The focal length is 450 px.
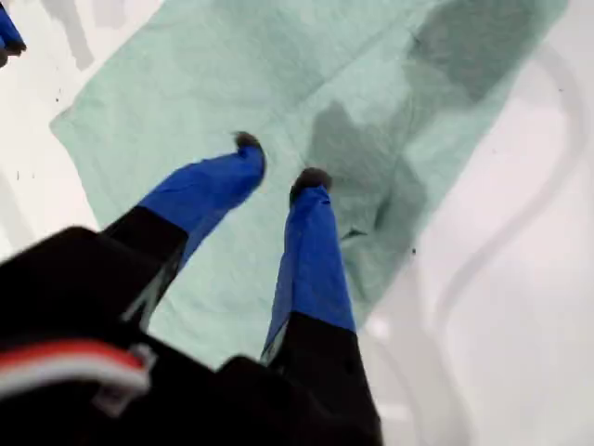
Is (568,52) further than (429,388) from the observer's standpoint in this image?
No

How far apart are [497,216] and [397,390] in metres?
0.123

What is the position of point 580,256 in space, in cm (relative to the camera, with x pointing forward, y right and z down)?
(21.6, 13.4, 1.6)

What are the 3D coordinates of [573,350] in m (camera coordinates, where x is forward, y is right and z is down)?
(0.228, 0.139, 0.063)

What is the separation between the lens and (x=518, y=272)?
0.761 feet

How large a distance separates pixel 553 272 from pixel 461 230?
0.152 feet

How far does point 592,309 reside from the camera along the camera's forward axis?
218mm

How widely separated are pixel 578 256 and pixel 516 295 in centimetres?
3.5

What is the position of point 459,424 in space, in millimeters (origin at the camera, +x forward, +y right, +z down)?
(265, 96, 116)

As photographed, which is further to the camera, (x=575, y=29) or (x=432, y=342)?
(x=432, y=342)

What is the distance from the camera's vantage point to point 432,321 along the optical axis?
0.856 feet

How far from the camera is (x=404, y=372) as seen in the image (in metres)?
0.275

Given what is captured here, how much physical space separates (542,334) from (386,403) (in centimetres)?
10.1

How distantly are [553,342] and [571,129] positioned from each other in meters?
0.106

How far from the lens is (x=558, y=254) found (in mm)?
221

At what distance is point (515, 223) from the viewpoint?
0.744 feet

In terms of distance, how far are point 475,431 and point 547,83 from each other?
189 mm

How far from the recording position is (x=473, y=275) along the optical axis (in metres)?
0.244

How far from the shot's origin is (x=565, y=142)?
20.6 centimetres

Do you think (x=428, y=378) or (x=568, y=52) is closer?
(x=568, y=52)

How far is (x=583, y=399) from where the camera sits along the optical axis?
23.0cm
